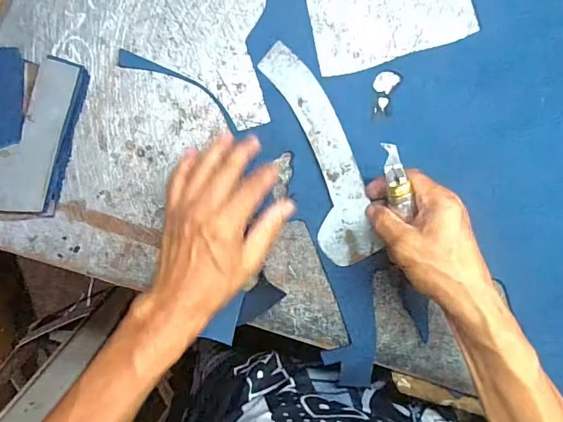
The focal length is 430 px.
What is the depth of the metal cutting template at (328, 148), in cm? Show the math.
Opposite edges: (280, 40), (355, 262)
Real span ≈ 21.9 cm
Span in the image = √((355 − 280)² + (262 − 40)²) = 234 px
Distance = focal length × real span / span in the image = 430 × 21.9 / 234 = 40.2 cm
